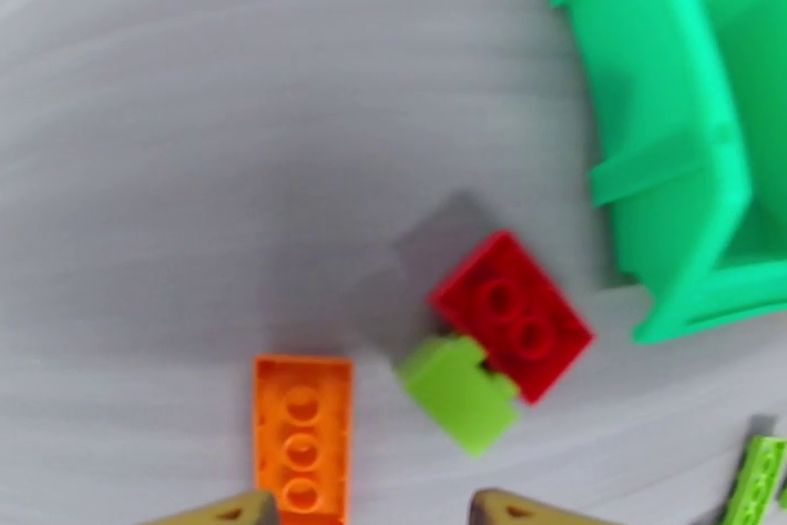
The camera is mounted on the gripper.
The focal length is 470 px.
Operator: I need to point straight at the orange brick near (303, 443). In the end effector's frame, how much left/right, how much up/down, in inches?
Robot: left: 0.9 inches; down: 1.1 inches
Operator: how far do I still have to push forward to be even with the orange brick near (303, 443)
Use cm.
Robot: 4.9 centimeters
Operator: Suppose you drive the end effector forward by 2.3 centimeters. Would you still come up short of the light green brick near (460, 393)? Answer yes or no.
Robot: yes
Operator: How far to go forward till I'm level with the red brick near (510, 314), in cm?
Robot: 6.1 centimeters
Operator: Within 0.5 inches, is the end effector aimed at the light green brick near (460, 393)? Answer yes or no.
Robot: no
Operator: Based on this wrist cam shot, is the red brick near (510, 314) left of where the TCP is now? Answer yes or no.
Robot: no
